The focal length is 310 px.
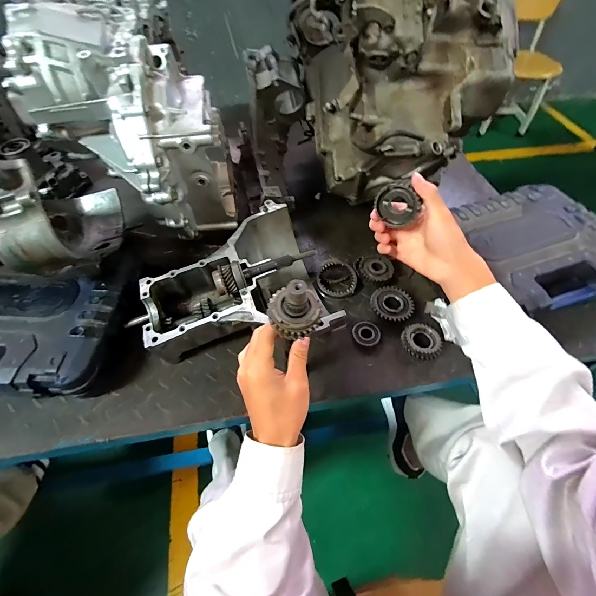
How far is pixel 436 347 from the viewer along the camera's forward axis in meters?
0.532

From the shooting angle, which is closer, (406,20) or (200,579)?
(200,579)

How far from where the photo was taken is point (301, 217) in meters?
0.852

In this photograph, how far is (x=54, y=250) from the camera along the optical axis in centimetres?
41.5

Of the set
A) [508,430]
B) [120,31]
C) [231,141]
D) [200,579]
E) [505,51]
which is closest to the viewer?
[200,579]

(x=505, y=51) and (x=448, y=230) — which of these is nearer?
(x=448, y=230)

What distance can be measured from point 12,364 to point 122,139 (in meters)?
0.374

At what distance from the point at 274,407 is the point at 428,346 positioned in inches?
12.83

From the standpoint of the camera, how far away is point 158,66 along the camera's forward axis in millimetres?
461

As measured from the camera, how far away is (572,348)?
59.2cm

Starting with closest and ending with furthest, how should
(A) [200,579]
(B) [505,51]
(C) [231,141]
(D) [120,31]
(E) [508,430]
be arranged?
1. (A) [200,579]
2. (E) [508,430]
3. (D) [120,31]
4. (B) [505,51]
5. (C) [231,141]

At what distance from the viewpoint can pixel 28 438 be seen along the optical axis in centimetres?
47.5

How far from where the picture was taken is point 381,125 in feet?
1.830

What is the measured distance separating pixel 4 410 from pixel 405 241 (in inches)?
26.81

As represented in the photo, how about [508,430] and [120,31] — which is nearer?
[508,430]

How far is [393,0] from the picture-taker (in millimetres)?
478

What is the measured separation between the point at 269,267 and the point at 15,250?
35.0 centimetres

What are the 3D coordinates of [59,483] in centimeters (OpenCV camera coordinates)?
(-74.6, 57.5, 97.2)

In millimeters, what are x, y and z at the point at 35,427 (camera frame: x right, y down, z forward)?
(-410, 201, 481)

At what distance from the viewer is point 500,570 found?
0.407m

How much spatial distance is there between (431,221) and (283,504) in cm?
35.6

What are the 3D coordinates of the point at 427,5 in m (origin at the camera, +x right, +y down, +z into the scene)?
(0.213, -0.483, 0.495)

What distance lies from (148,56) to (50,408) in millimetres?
577
